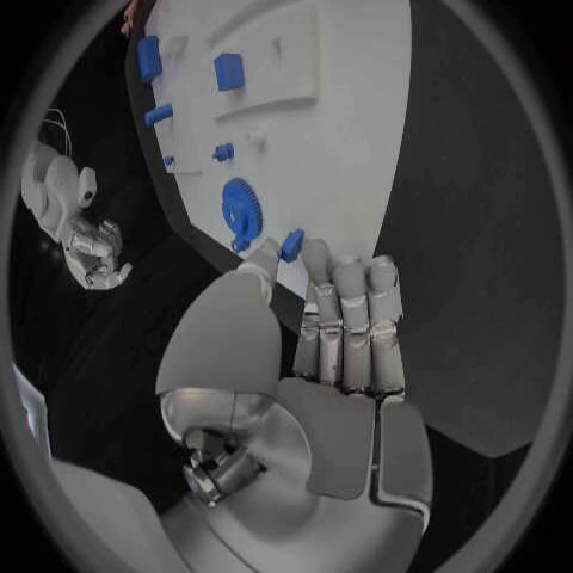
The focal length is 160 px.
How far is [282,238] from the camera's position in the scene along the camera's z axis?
0.18 meters

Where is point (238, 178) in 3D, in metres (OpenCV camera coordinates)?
(-0.058, -0.099, 0.161)

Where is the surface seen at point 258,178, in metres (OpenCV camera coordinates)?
(-0.032, -0.090, 0.150)

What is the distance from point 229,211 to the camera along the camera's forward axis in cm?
17.1

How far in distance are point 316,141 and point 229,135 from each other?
0.10m

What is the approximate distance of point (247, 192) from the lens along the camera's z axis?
0.504 feet

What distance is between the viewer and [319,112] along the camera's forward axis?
8.5cm

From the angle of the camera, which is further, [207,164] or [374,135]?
[207,164]

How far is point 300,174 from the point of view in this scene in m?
0.12

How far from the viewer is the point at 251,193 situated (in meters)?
0.16

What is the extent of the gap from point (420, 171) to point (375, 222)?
4.7 cm

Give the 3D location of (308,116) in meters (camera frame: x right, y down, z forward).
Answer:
(0.013, -0.098, 0.090)

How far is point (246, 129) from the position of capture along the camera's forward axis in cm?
12.2

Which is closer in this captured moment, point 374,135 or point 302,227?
point 374,135

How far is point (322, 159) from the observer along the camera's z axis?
107mm

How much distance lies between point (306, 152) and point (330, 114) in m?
0.03

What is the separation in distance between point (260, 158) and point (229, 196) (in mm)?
52

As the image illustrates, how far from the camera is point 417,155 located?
2.83 inches

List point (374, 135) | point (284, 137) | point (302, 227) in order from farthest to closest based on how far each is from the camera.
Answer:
1. point (302, 227)
2. point (284, 137)
3. point (374, 135)

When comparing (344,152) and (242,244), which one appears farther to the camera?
(242,244)

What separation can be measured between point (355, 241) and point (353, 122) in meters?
0.08

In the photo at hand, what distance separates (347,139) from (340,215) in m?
0.05

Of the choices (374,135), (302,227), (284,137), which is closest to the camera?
(374,135)
